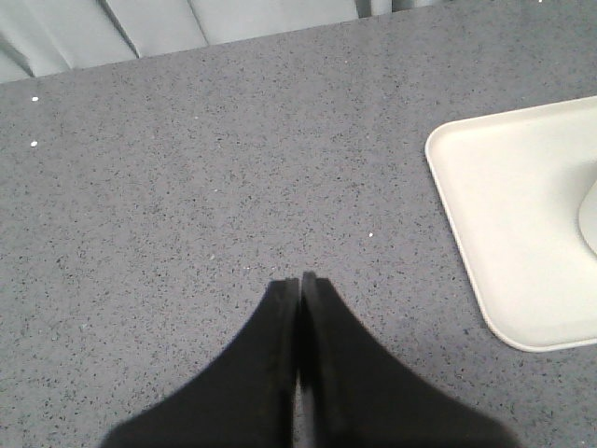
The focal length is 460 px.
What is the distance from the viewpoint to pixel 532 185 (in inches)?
16.02

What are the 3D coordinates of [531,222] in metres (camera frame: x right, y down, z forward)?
(0.195, 0.016, 0.388)

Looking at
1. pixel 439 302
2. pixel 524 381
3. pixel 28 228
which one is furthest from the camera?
pixel 28 228

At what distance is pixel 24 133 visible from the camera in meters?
0.54

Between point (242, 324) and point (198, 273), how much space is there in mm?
63

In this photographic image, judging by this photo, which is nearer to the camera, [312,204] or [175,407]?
[175,407]

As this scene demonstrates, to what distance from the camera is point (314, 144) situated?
1.545ft

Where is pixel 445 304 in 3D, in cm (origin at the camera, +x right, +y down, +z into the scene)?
(11.5, 8.0, 36.2)

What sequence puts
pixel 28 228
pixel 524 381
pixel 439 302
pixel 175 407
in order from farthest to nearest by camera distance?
pixel 28 228
pixel 439 302
pixel 524 381
pixel 175 407

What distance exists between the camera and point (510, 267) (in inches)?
14.53

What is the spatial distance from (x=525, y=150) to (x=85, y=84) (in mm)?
507

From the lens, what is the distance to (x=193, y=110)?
52.2cm

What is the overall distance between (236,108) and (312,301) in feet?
1.43

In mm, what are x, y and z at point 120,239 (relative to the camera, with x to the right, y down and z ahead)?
(-170, 34, 438)

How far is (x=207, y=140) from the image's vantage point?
1.621 feet

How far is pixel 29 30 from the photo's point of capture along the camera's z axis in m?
0.55

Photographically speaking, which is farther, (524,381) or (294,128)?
(294,128)

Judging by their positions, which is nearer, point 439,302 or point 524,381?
point 524,381

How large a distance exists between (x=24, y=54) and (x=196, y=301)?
41.2cm

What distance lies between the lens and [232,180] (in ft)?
1.51

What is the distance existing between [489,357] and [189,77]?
43.5cm

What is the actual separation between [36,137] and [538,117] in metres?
0.54

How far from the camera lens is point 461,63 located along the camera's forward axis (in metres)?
0.51
